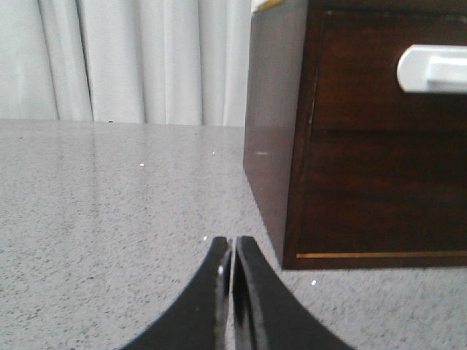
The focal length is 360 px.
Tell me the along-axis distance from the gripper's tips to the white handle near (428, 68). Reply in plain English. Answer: The forward offset of the white handle near (428, 68) from the gripper's fingertips along the tool axis is 6.1 inches.
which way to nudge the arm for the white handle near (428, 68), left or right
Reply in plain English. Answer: To reach the white handle near (428, 68), the hand has to go right.
